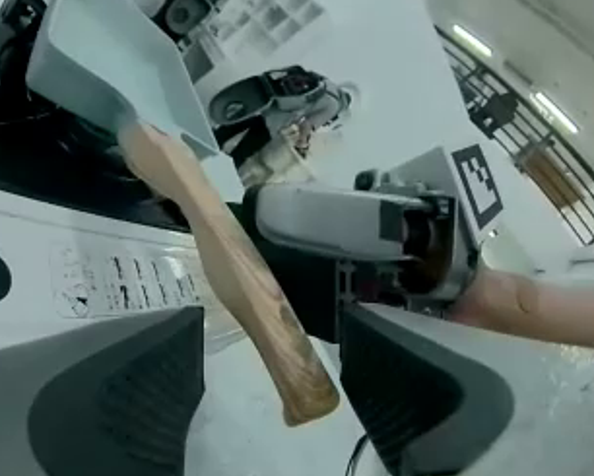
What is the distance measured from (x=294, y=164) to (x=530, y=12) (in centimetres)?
609.1

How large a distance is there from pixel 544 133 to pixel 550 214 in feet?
4.28

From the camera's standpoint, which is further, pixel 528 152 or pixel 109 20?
pixel 528 152

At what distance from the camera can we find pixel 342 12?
263.6 cm

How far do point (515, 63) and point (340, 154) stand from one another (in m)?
6.16

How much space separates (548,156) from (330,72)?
3252mm

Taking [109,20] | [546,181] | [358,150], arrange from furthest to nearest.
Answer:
[546,181] → [358,150] → [109,20]

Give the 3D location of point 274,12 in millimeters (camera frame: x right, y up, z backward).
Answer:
(-236, 2543, -2694)

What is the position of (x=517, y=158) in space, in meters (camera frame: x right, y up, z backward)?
(3.044, 0.926, -3.440)

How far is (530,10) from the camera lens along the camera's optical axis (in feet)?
12.35

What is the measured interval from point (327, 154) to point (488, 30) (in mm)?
6151

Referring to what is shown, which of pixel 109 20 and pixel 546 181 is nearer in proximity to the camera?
pixel 109 20

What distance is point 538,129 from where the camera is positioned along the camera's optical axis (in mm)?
3509

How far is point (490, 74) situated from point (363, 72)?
8.569 ft

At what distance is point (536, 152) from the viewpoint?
10.900 feet

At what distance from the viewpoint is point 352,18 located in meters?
2.60

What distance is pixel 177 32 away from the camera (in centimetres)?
221.8

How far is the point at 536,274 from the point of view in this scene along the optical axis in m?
3.85

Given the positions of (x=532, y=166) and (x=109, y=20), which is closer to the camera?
(x=109, y=20)

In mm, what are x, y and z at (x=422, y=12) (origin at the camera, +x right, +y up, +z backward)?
(1365, 2245, -2336)

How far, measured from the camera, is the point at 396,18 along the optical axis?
2428 millimetres

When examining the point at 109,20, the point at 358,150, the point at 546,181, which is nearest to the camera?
the point at 109,20

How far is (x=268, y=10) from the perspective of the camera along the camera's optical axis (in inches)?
107.12
